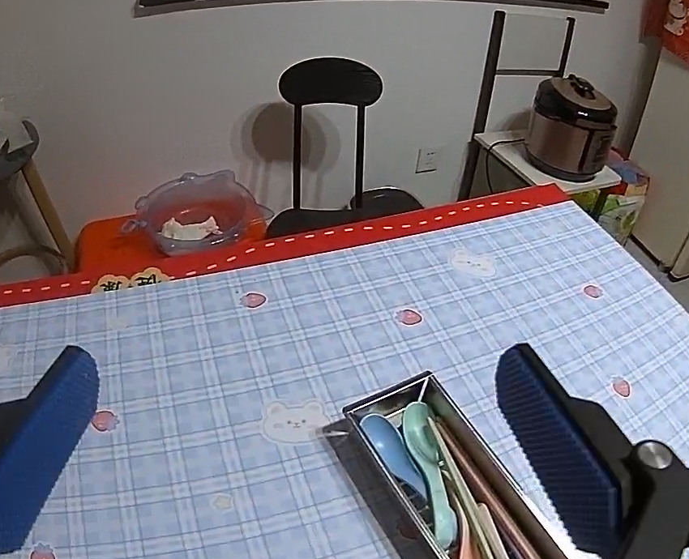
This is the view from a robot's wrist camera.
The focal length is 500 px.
What is the depth value of the point at (284, 3)? In metres, please. Just the number.

1.11

Depth-wise, how much farther is the point at (555, 42) than the point at (173, 122)? In metres, please. Just the number.

0.29

The point at (677, 322) — depth? In metres, please. Just the number.

0.59

Can you tell how far the point at (62, 260) is from the camera? In metres, please. Just the number.

1.24

Checking: how far is the point at (231, 38) from my camera right now? In metres, please. Just the number.

1.12

Quick sanity check: the point at (74, 253) more than 0.62 meters out from the camera?

yep

